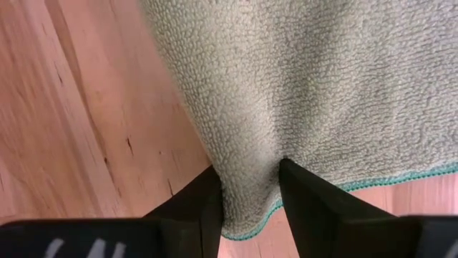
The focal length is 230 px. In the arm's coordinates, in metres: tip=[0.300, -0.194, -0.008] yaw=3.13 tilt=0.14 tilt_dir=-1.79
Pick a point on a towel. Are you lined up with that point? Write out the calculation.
Towel: pixel (317, 79)
Going straight down, the gripper lands at: (254, 169)
Error right in the image ≈ 0.025 m
Error up in the image ≈ 0.041 m
Image right, in the arm's axes = (cos(yaw), sin(yaw)) = (cos(3.13), sin(3.13)) = (-1.000, 0.012)
Image up, in the arm's axes = (-sin(yaw), cos(yaw)) = (-0.012, -1.000)
Move = error right × image right + error up × image up = 0.025 × (-1.000, 0.012) + 0.041 × (-0.012, -1.000) = (-0.025, -0.041) m
Target = tip + move = (0.300, -0.194) + (-0.025, -0.041) = (0.275, -0.235) m
Length of the move = √((-0.025)² + (-0.041)²) = 0.048 m
Lined up (within 0.02 m)? 0.048 ≥ 0.02, so no
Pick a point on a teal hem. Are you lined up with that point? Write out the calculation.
Teal hem: pixel (426, 174)
Going straight down, the gripper lands at: (254, 169)
Error right in the image ≈ 0.082 m
Error up in the image ≈ -0.002 m
Image right, in the arm's axes = (cos(yaw), sin(yaw)) = (cos(3.13), sin(3.13)) = (-1.000, 0.012)
Image up, in the arm's axes = (-sin(yaw), cos(yaw)) = (-0.012, -1.000)
Move = error right × image right + error up × image up = 0.082 × (-1.000, 0.012) + (-0.002) × (-0.012, -1.000) = (-0.082, 0.003) m
Target = tip + move = (0.300, -0.194) + (-0.082, 0.003) = (0.218, -0.191) m
Length of the move = √((-0.082)² + 0.003²) = 0.082 m
Lined up (within 0.02 m)? 0.082 ≥ 0.02, so no
